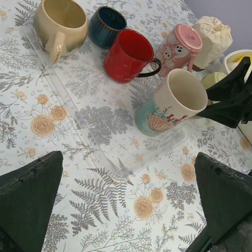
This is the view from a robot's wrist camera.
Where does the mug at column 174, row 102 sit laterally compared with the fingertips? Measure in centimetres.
About 7.7 centimetres to the right.

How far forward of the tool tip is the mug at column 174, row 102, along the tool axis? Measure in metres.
0.203 metres from the fingertips.

